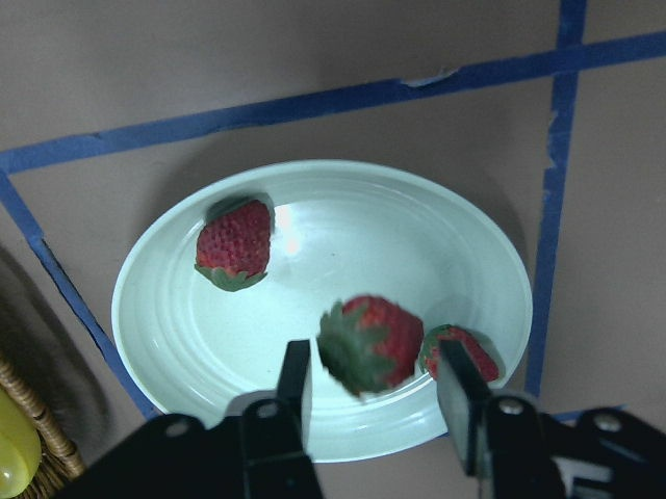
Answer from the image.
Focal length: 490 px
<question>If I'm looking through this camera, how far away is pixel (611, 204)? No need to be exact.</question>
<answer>22 cm</answer>
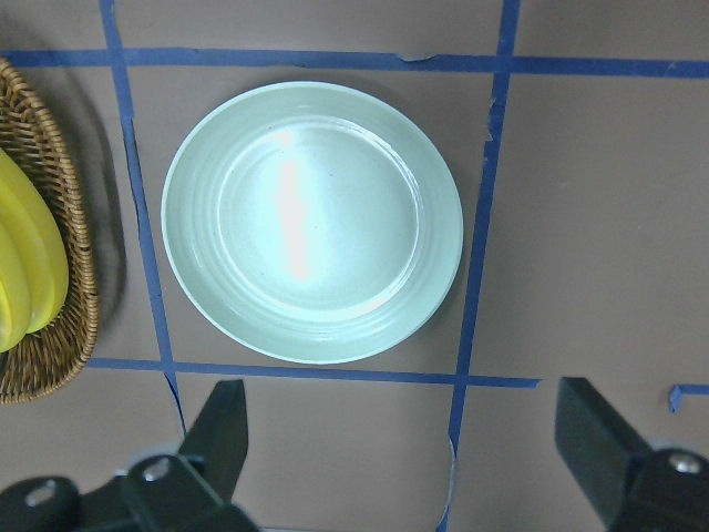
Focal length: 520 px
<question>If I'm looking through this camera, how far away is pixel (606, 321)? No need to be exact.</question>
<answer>38 cm</answer>
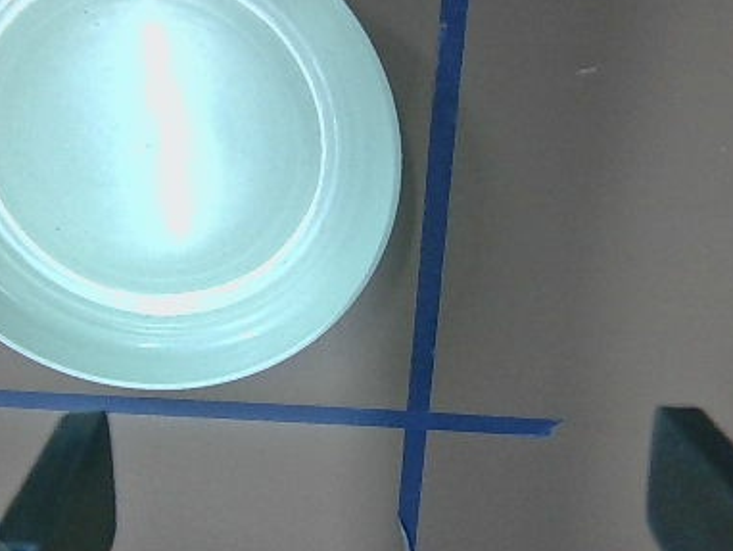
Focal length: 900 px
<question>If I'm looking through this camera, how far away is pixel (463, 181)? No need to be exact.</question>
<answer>35 cm</answer>
